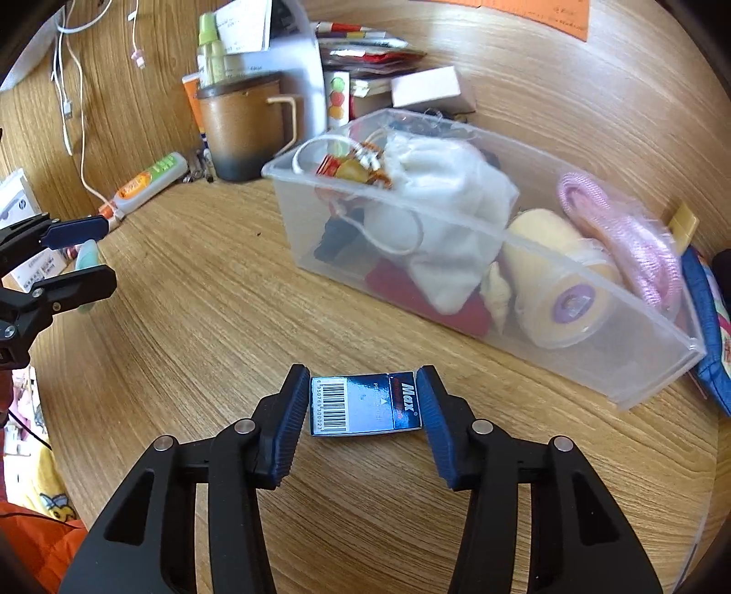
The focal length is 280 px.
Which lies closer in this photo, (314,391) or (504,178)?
(314,391)

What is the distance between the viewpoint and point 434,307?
15.1 centimetres

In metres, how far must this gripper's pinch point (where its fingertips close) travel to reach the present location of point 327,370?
0.023

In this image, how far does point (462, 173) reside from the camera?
0.127 metres

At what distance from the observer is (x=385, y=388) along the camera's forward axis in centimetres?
11.8

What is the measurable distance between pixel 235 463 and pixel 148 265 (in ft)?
0.705

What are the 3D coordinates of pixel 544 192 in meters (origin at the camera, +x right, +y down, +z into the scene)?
(0.160, -0.097, 0.194)

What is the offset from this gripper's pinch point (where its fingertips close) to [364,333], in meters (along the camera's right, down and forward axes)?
(0.001, -0.020, 0.028)

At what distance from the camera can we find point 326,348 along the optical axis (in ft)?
0.495

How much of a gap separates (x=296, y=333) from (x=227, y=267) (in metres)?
0.082

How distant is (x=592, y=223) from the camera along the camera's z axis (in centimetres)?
10.9

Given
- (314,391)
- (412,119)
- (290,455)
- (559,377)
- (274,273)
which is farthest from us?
(412,119)

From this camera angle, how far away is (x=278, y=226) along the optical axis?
219 millimetres

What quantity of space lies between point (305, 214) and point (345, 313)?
0.061 metres

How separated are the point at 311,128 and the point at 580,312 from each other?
293mm

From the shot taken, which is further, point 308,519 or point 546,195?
point 546,195

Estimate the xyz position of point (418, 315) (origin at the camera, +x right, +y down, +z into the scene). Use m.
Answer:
(0.034, 0.007, 0.165)

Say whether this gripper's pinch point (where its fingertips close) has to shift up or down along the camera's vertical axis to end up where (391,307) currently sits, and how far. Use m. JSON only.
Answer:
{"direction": "up", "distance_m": 0.034}

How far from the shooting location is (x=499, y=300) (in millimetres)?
122

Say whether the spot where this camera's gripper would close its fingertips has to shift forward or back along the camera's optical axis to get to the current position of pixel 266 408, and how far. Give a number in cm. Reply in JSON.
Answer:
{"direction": "back", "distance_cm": 4.3}

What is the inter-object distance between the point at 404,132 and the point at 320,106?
0.092m

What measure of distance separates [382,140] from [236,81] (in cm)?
16.9

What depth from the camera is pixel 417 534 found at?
3.58 inches

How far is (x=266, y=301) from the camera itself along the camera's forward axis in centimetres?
17.1

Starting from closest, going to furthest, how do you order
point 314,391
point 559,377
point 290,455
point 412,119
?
point 290,455, point 314,391, point 559,377, point 412,119

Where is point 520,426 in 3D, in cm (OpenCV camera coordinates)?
(8.3, 6.4, 12.1)

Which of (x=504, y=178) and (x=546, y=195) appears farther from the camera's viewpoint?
(x=546, y=195)
